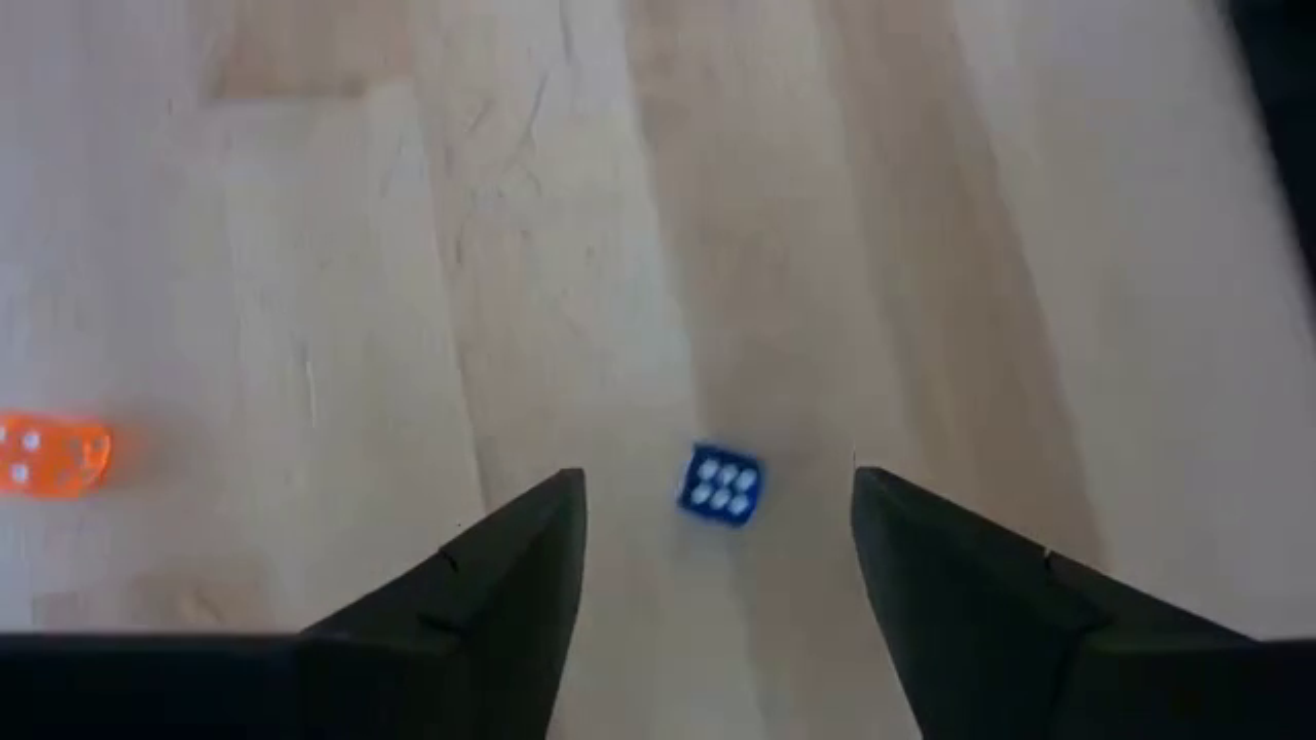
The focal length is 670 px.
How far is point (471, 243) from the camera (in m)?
0.14
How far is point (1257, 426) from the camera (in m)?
0.15
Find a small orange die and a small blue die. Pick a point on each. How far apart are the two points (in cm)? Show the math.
Small orange die: at (50, 453), depth ≈ 12.8 cm
Small blue die: at (718, 488), depth ≈ 13.5 cm
Difference in the image plane ≈ 13.0 cm
Depth difference = 13.5 - 12.8 = 0.7 cm
Straight-line distance = √(difference in the image plane² + depth difference²) = √(13.0² + 0.7²) = 13.0 cm
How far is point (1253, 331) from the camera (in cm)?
15.2
